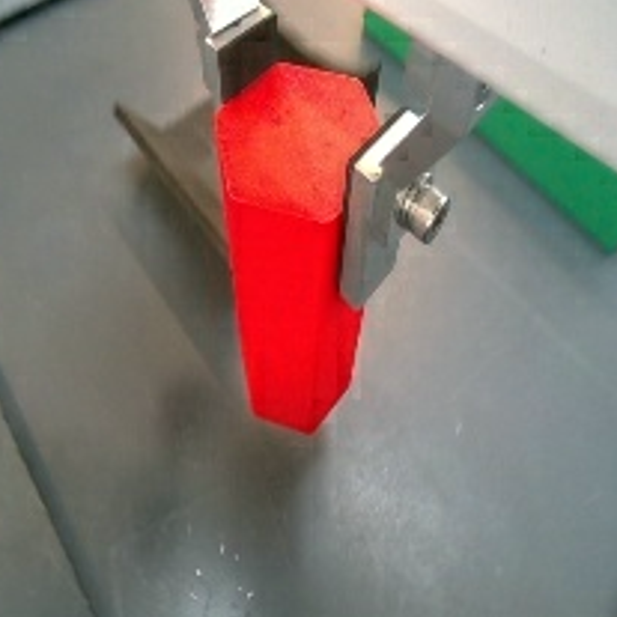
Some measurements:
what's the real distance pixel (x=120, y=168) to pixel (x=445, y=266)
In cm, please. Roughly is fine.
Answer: 22 cm or so.
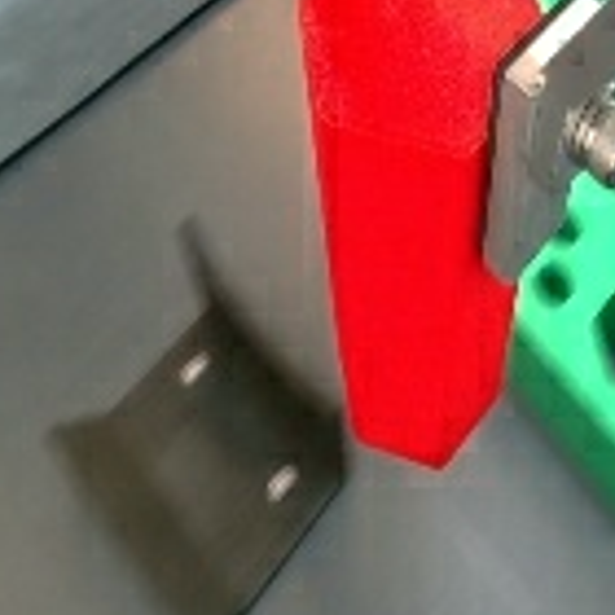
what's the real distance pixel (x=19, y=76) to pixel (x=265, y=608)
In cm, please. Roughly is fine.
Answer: 32 cm or so.
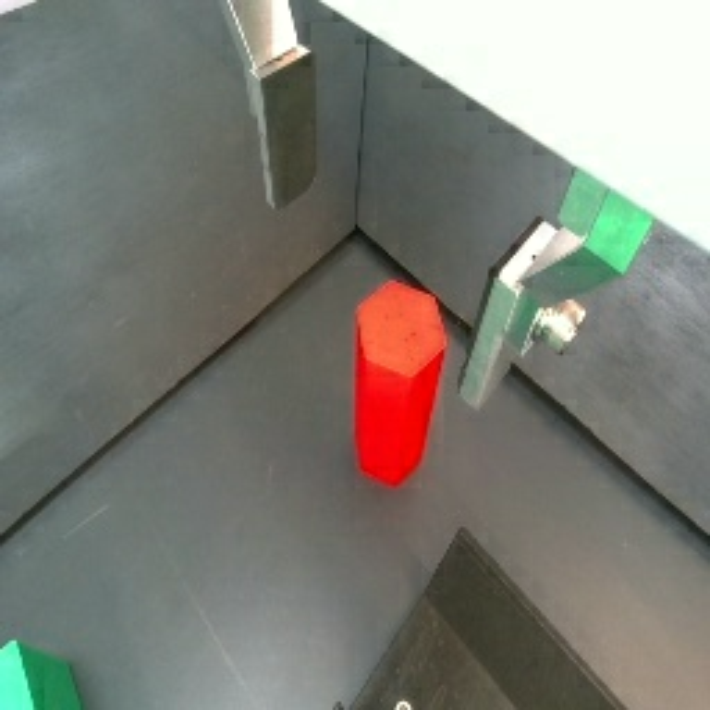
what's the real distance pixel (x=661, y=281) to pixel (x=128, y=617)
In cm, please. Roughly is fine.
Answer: 38 cm or so.
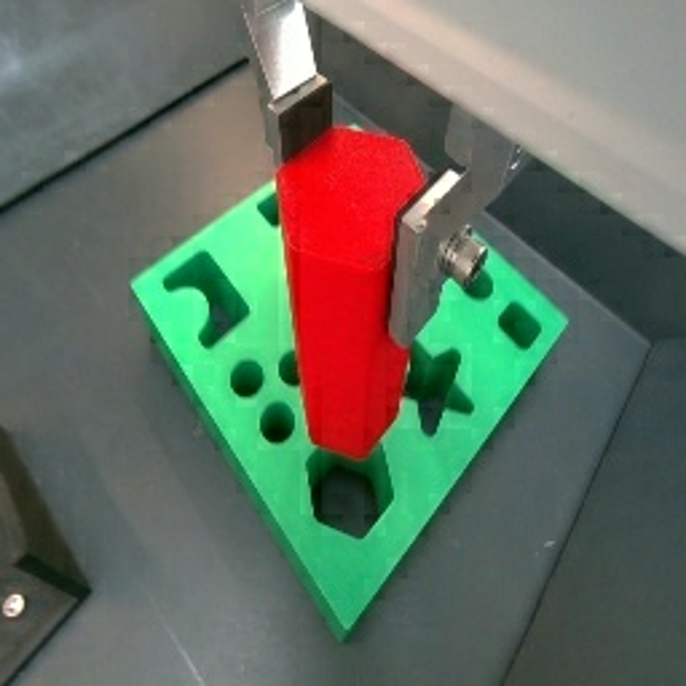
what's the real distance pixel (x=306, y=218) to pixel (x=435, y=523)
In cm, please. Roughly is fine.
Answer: 22 cm or so.
